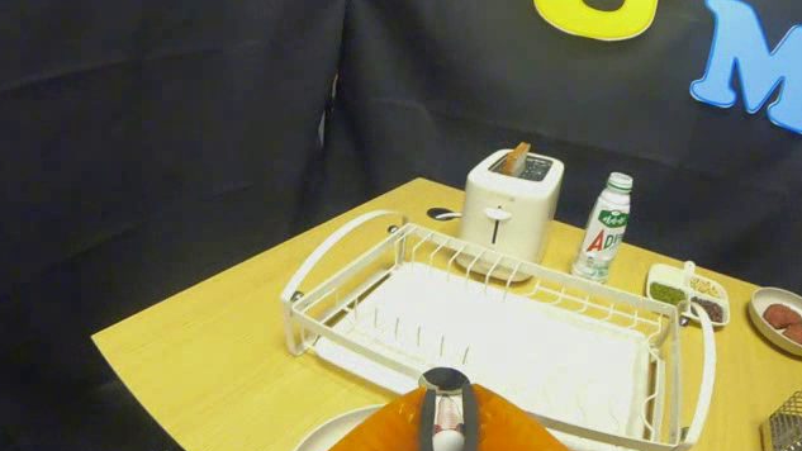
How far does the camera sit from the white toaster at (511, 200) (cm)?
54.1 cm

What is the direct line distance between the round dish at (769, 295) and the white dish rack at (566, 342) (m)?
0.500 m

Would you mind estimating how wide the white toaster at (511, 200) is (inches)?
4.9 in

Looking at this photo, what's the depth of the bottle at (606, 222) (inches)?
22.6 in

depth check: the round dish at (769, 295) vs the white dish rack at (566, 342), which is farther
the round dish

